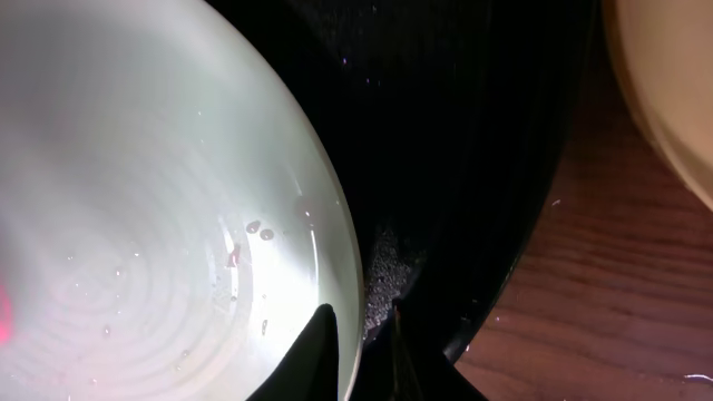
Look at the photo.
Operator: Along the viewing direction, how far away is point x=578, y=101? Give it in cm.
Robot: 10.2
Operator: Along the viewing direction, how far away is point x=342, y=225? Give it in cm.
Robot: 10.4
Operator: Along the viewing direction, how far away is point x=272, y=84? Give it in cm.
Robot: 9.9
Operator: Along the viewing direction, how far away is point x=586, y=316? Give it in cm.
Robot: 11.8
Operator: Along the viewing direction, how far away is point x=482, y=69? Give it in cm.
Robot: 9.7
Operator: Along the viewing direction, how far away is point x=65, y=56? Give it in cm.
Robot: 9.9
